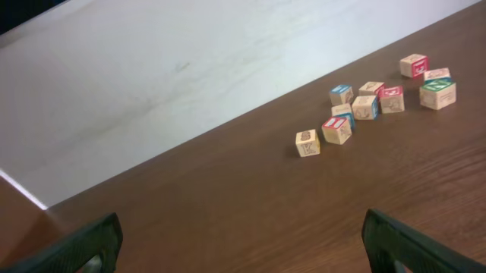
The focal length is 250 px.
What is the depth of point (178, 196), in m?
0.452
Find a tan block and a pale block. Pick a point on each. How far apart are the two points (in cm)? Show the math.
Tan block: at (307, 144), depth: about 37.8 cm
Pale block: at (336, 127), depth: about 37.1 cm
Offset in the image plane: about 4.9 cm
Depth offset = 37.8 - 37.1 = 0.7 cm
Total distance = sqrt(offset in the image plane^2 + depth offset^2) = sqrt(4.9^2 + 0.7^2) = 4.9 cm
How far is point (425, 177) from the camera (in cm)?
27.8
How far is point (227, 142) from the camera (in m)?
0.545
